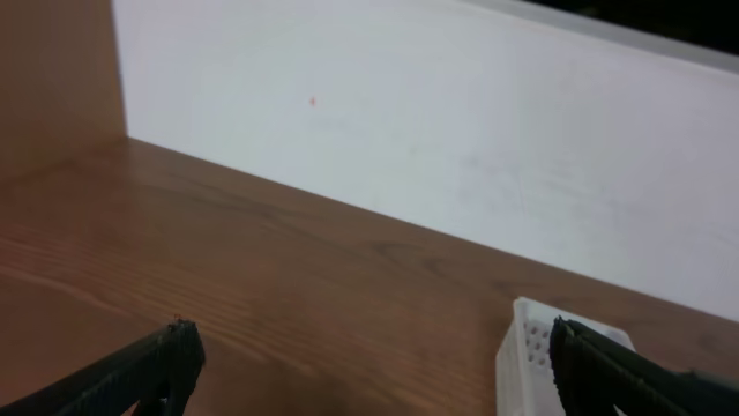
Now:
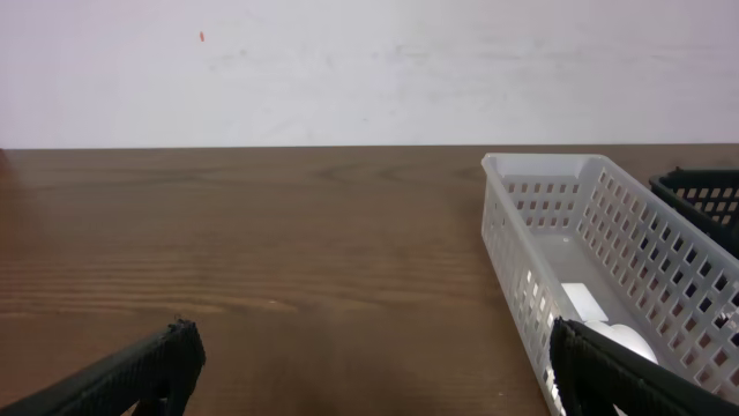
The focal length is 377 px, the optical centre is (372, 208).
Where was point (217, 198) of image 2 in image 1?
[283, 243]
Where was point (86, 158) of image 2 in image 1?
[187, 166]
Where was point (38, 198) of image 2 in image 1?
[146, 197]
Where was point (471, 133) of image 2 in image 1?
[517, 245]
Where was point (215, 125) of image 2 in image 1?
[298, 170]
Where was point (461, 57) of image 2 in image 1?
[528, 181]
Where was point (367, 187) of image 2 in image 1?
[410, 273]
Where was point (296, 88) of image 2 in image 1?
[376, 162]
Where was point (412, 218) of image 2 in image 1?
[440, 320]
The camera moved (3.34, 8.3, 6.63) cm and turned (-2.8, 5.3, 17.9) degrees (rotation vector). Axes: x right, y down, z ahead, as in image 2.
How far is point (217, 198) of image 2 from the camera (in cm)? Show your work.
In image 1: (283, 243)
Lens distortion: small
Without the rotation = (283, 243) rotated by (2.8, -5.3, -17.9) degrees = (259, 257)
Shift in y = 257 - 198 = 59 px
Pixels from centre = 257 - 208 = 49 px
Depth = (focal length * move down - pixels from centre * move ahead) / shift = (377 * 8.3 - 49 * 6.63) / 59 = (3129.1 - 324.87) / 59 = 2804.23 / 59 = 47.5 cm
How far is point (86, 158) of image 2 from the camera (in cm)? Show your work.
In image 1: (187, 166)
Lens distortion: small
Without the rotation = (187, 166) rotated by (2.8, -5.3, -17.9) degrees = (134, 213)
Shift in y = 213 - 158 = 55 px
Pixels from centre = 213 - 208 = 5 px
Depth = (focal length * move down - pixels from centre * move ahead) / shift = (377 * 8.3 - 5 * 6.63) / 55 = (3129.1 - 33.15) / 55 = 3095.95 / 55 = 56.3 cm
